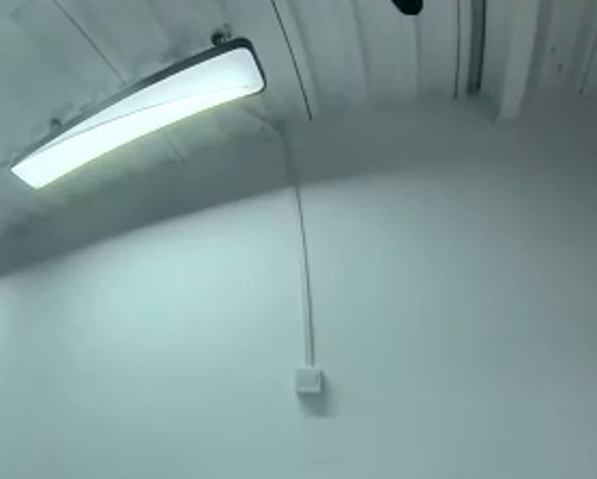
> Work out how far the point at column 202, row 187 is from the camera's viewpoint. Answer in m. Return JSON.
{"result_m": 1.71}
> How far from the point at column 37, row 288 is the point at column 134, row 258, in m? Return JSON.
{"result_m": 0.84}
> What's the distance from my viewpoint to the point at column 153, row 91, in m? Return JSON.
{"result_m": 1.11}
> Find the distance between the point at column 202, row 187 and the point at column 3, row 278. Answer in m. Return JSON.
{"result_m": 1.79}
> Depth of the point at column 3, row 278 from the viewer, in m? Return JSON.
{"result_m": 1.81}
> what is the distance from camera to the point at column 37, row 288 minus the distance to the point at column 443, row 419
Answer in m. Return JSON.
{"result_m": 0.68}
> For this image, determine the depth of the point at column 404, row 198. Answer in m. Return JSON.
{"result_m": 1.43}
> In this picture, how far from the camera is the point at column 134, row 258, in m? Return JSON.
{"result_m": 1.56}
